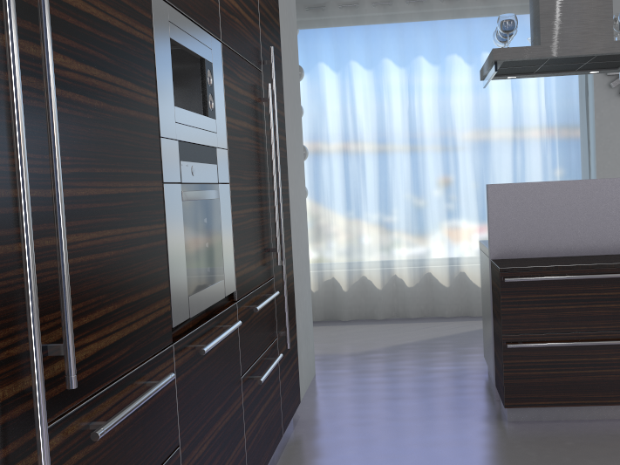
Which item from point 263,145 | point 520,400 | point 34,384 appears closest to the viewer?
point 34,384

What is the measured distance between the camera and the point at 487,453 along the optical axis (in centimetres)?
371

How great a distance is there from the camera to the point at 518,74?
5.24m

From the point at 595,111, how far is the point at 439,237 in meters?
1.88

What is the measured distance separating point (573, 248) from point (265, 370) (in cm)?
206

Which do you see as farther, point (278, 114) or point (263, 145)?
point (278, 114)

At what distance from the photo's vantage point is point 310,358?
5371 millimetres

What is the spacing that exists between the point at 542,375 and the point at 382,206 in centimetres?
364

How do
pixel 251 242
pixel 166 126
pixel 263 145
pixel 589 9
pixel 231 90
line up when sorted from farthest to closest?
pixel 589 9
pixel 263 145
pixel 251 242
pixel 231 90
pixel 166 126

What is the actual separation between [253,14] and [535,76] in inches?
98.6

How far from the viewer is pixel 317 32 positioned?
7562 millimetres

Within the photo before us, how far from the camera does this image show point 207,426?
2.55 m

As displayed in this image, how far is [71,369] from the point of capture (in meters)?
1.50

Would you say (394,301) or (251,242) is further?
(394,301)

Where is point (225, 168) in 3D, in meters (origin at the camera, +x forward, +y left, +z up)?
(2.95, 0.32, 0.24)

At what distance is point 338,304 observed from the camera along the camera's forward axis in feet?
25.2

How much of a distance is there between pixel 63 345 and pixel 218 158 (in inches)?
56.9

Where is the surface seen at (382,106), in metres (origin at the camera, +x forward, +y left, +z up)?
(7.49, -0.70, 1.22)

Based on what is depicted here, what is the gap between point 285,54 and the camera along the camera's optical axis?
4.88 meters

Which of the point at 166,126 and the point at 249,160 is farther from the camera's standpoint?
the point at 249,160

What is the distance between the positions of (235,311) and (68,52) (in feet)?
4.99

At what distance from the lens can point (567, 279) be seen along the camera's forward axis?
4030 mm

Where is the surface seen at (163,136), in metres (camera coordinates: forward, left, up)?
(2.25, 0.42, 0.28)
